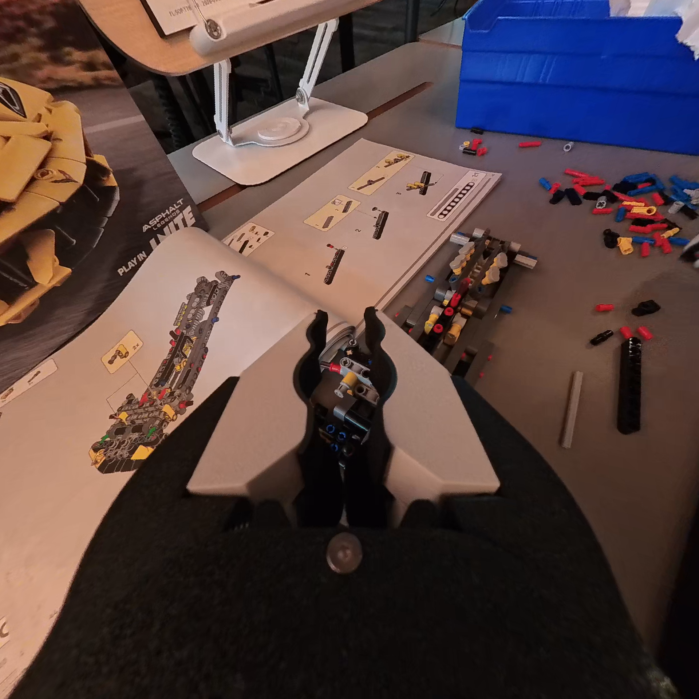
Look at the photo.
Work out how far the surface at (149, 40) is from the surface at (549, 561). Best guess: 39.4 cm.
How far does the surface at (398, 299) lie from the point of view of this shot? Looks like 24.8 cm.
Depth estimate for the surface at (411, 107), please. Approximately 43.8 cm.
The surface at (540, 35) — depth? Roughly 29.1 cm from the viewpoint.
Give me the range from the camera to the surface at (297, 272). About 27.1 cm.
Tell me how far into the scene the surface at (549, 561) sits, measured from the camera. 5.2 cm, roughly.
